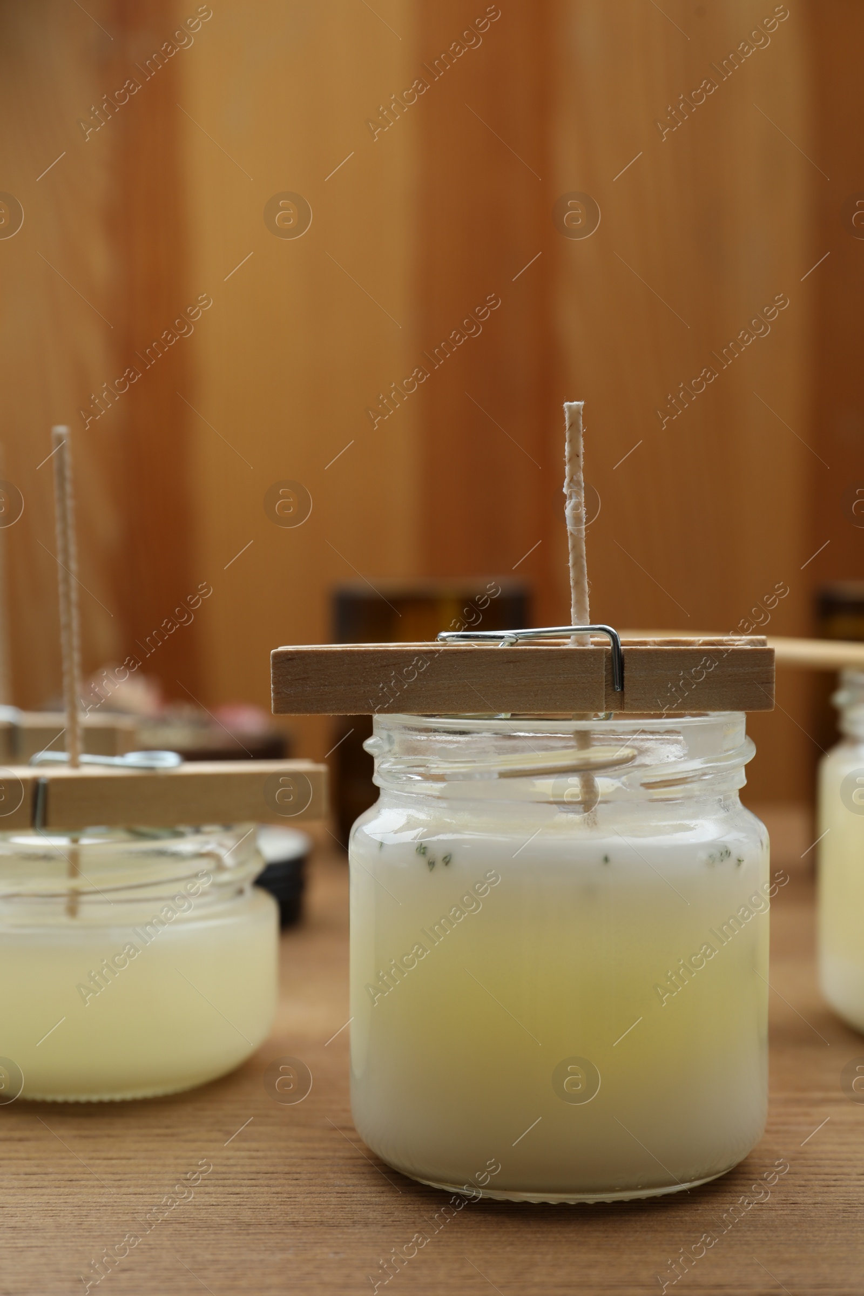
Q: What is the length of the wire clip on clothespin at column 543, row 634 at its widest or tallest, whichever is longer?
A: I'd guess 1.1 in.
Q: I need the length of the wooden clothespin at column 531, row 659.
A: It comes to about 2.8 in.
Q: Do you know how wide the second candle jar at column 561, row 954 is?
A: The second candle jar at column 561, row 954: about 2.4 in.
